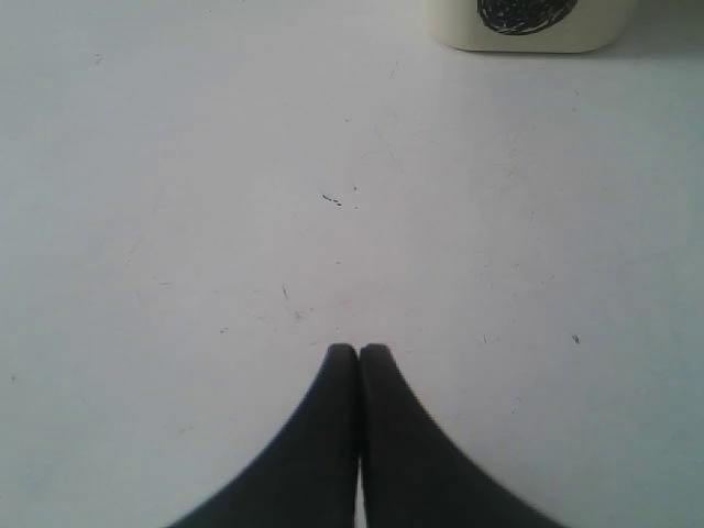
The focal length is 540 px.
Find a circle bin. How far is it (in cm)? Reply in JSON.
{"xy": [528, 28], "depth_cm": 39.1}
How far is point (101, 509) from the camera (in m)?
0.211
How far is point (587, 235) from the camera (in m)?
0.291
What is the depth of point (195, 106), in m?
0.396
